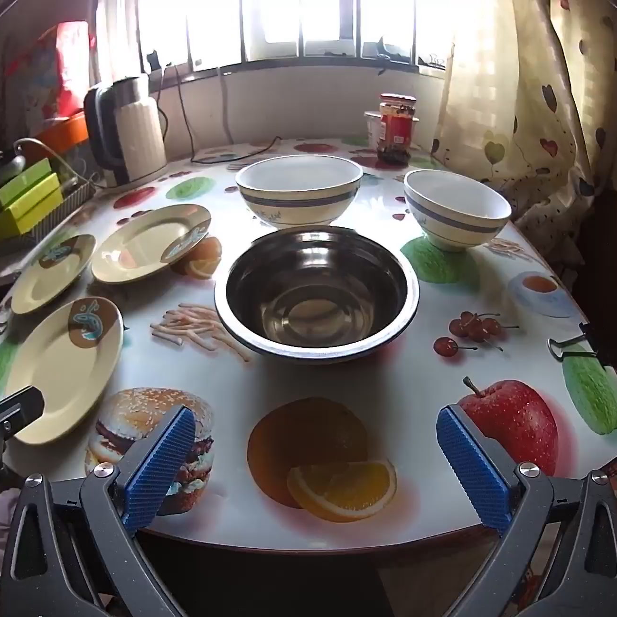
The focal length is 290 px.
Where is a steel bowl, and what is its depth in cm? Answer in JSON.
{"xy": [318, 294], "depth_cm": 22.0}
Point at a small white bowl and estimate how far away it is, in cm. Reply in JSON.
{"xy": [471, 219], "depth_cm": 20.5}
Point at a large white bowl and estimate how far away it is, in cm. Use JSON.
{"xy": [286, 193], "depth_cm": 19.7}
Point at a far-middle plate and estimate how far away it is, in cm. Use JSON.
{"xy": [160, 236], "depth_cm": 28.7}
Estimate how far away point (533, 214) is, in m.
0.456
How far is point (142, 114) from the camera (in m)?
0.375
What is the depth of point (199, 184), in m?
0.415
